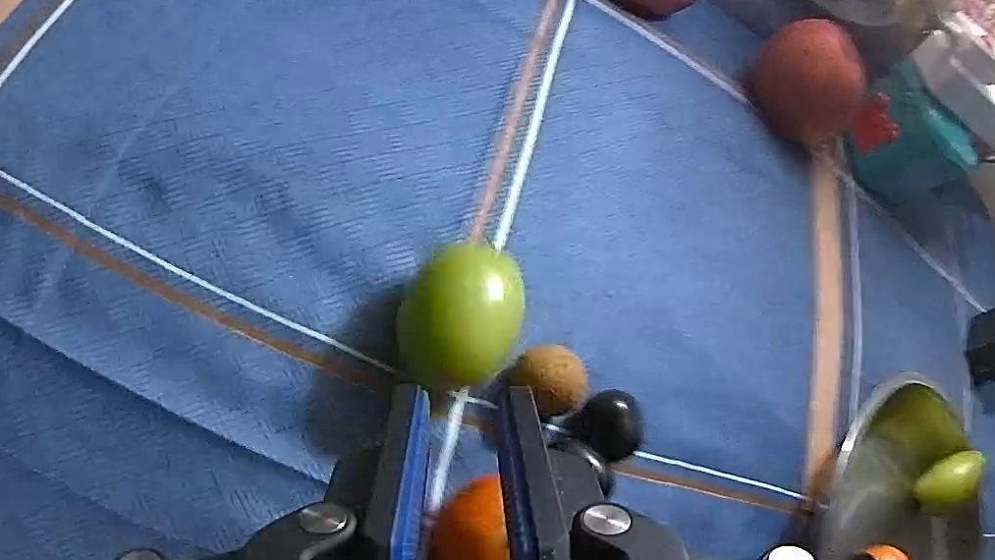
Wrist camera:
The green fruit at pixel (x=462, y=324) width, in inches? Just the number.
1.5
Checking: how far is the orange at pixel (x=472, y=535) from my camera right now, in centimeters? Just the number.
15.8
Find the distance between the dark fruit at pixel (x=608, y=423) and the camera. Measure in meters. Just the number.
0.198
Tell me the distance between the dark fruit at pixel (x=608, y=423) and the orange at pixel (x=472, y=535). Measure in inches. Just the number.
2.6
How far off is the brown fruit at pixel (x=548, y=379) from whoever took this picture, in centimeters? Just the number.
19.4
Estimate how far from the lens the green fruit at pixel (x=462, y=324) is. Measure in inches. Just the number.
6.7
